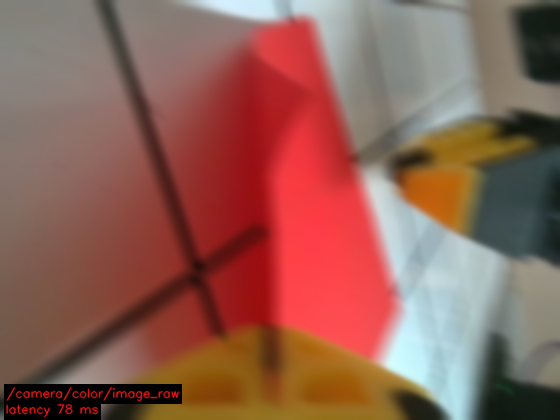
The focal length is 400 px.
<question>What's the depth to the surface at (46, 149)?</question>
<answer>I'd estimate 9.7 cm.</answer>
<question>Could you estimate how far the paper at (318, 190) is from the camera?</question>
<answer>Estimated at 20.1 cm.</answer>
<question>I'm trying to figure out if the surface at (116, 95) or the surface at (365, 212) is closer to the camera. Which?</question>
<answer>The surface at (116, 95), by the look of it.</answer>
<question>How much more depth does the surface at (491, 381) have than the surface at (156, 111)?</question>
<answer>It's 34.8 cm deeper.</answer>
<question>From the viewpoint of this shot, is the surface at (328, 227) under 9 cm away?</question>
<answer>no</answer>
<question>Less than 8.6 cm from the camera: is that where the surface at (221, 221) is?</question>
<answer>no</answer>
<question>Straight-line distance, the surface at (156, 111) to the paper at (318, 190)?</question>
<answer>It's about 9.9 cm.</answer>
